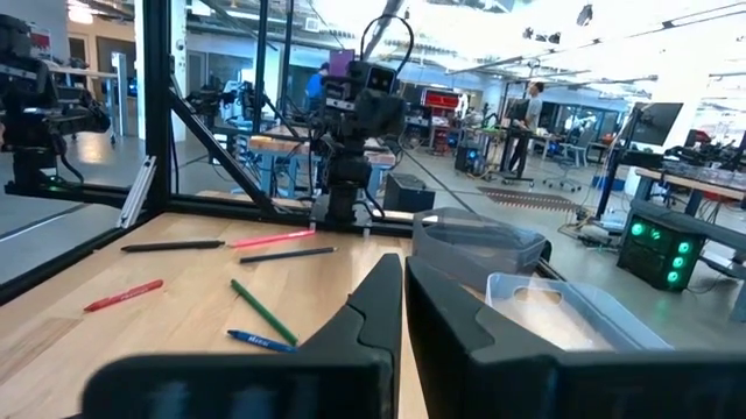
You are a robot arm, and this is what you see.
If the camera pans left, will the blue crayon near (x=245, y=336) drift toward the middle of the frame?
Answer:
yes
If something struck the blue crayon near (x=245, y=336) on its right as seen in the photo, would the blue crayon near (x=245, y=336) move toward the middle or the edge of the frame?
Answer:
the edge
